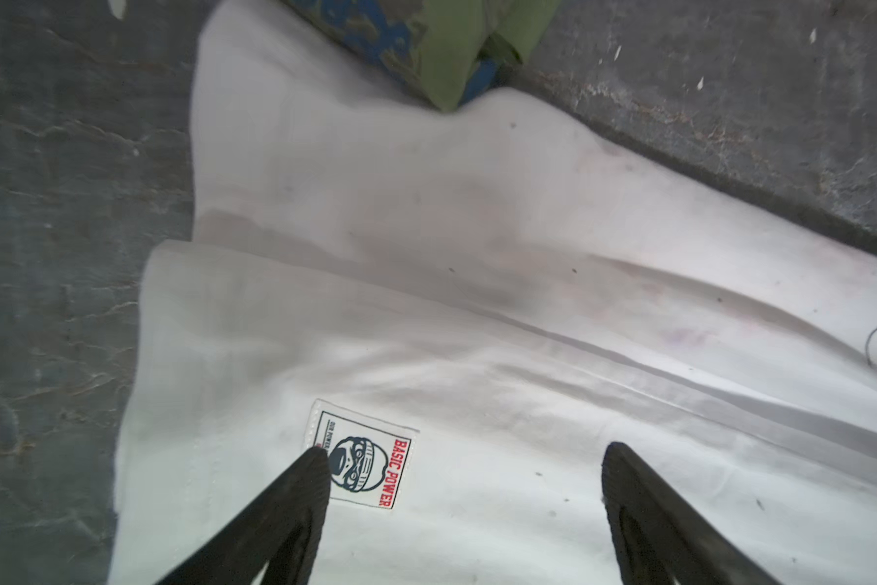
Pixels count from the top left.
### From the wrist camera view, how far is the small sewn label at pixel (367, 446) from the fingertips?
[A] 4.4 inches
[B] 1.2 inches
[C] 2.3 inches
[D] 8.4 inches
C

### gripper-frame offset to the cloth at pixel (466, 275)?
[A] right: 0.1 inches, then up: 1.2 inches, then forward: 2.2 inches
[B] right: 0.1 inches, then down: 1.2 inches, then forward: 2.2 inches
A

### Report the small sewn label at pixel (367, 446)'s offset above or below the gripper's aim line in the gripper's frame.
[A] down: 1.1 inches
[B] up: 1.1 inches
A

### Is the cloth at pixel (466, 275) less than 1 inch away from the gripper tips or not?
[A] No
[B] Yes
A

